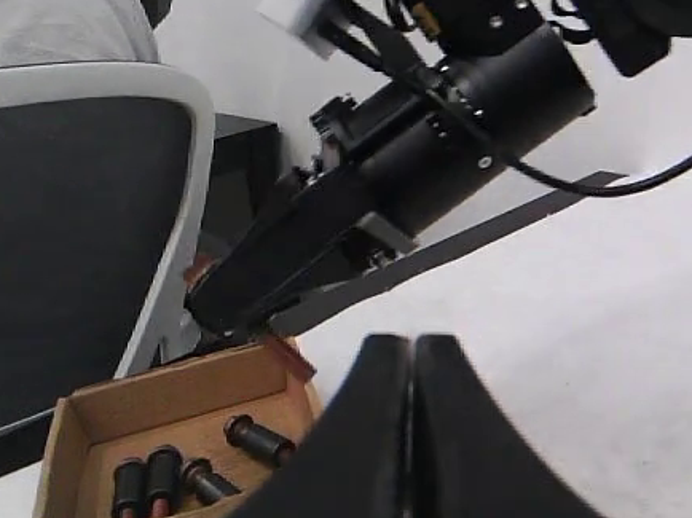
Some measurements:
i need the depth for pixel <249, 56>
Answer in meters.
1.492
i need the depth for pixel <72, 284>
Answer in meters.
0.820
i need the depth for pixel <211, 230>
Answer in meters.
1.545
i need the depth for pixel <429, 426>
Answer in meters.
0.094
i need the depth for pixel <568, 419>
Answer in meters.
0.493
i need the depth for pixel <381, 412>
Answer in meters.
0.094
